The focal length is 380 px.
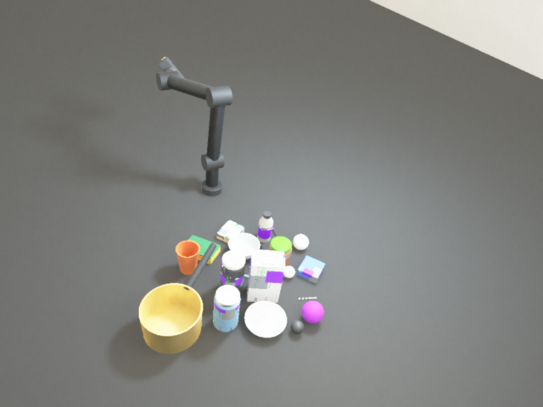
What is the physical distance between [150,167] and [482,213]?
1.519 meters

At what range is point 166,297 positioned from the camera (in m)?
1.147

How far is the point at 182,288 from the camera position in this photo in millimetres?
1130

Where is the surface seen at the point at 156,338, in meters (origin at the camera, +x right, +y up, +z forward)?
(-0.303, -0.356, 1.008)

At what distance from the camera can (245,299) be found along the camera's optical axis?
4.016ft

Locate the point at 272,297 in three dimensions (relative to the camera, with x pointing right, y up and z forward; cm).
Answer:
(0.4, -29.6, 120.9)

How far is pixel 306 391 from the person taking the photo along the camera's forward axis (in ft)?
3.348

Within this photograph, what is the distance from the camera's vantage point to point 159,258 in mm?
1313

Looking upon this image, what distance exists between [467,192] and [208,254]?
135.9cm

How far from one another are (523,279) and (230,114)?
1.619 metres

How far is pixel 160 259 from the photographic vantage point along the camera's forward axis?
4.293ft

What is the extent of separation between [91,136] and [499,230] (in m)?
1.920

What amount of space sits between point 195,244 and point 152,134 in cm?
90.0

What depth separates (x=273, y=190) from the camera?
1.692 metres

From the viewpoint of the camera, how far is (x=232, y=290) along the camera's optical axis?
1.082 meters

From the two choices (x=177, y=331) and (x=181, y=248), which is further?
(x=181, y=248)

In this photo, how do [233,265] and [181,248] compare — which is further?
[181,248]

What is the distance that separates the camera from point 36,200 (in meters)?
1.459

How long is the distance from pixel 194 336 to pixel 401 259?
2.691 feet

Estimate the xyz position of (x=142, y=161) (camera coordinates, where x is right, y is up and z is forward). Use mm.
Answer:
(-584, 191, 1741)
